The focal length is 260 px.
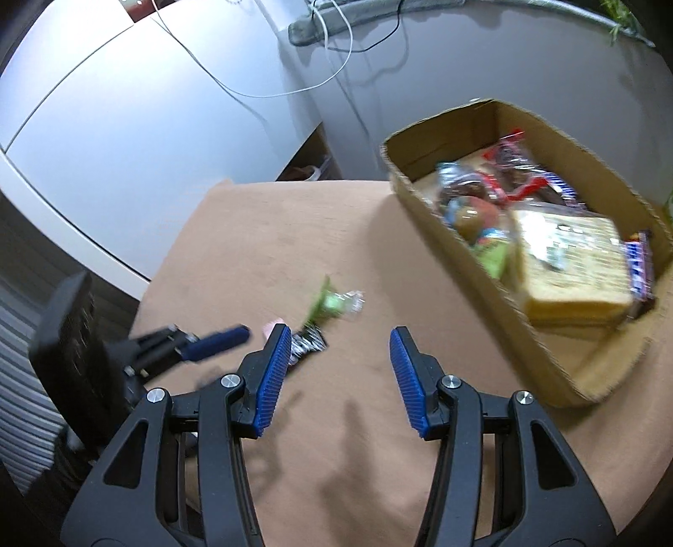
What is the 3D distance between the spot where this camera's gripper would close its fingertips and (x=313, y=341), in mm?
88

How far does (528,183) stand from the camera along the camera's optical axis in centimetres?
17.8

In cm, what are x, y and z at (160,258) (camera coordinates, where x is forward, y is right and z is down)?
(39.2, -32.2, -1.3)

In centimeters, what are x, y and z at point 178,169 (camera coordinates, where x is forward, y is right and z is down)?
(38.4, -29.0, -17.5)

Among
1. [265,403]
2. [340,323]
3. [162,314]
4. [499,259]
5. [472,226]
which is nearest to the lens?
[265,403]

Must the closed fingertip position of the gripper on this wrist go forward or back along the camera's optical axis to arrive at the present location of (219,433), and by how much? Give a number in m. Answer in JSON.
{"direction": "back", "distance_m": 0.077}

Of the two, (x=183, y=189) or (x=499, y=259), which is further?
(x=183, y=189)

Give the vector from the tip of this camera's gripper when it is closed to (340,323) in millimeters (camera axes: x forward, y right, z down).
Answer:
(84, 0, 12)

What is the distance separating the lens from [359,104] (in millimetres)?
593

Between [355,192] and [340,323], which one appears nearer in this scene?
[340,323]

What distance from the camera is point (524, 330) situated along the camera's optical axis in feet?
0.360

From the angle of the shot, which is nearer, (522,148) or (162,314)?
(522,148)

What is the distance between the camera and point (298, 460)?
0.531 ft

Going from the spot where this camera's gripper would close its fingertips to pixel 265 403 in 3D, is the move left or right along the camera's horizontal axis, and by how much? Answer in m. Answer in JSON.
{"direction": "left", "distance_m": 0.024}

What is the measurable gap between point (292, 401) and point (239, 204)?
0.290 meters

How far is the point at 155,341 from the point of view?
0.554 ft

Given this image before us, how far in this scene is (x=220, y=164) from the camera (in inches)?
18.16

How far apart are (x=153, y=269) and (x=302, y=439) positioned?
1.293 ft

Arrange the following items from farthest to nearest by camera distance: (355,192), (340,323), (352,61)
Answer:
(352,61), (355,192), (340,323)

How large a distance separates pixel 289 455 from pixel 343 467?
4.7 cm

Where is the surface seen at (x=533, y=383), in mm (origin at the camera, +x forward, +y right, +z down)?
(131, 138, 84)

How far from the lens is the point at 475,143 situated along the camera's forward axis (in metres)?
0.246

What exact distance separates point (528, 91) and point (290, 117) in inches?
22.96

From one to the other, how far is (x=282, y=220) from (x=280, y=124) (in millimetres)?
405

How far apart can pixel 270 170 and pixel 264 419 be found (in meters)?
0.601

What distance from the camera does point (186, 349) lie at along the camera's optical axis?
0.166 meters

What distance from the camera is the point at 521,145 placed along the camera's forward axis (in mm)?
190
